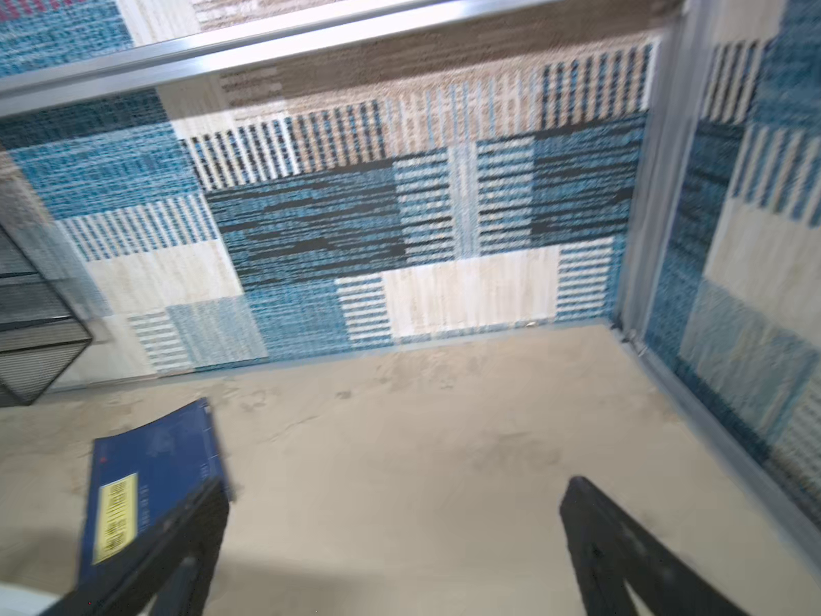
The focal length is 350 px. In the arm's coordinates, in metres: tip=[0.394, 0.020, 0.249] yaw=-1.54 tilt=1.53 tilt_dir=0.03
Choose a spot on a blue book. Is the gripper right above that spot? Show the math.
Blue book: at (148, 468)
Spot straight below the gripper: below the image
Error right in the image ≈ -0.320 m
Error up in the image ≈ 0.206 m
Image right, in the arm's axes = (cos(yaw), sin(yaw)) = (cos(-1.54), sin(-1.54)) = (0.031, -1.000)
Image up, in the arm's axes = (-sin(yaw), cos(yaw)) = (1.000, 0.031)
Move = error right · image right + error up · image up = -0.320 · (0.031, -1.000) + 0.206 · (1.000, 0.031) = (0.196, 0.326) m
Target = tip + move = (0.394, 0.020) + (0.196, 0.326) = (0.590, 0.346) m
Distance to move = √(0.196² + 0.326²) = 0.380 m
Lined up (within 0.02 m)? 0.380 ≥ 0.02, so no
